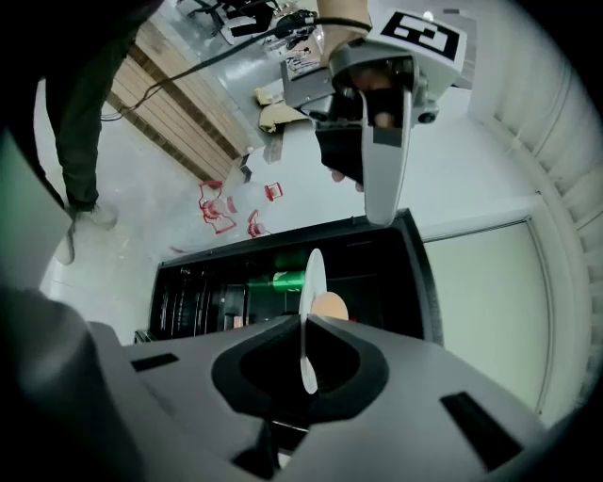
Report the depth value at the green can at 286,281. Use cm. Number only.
42.9
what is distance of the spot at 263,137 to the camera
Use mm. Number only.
1370
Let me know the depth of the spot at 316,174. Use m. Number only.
1.071
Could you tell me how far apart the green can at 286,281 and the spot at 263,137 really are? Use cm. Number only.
166.6
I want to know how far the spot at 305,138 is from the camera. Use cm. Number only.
133.4
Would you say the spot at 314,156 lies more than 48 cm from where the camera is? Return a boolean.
True
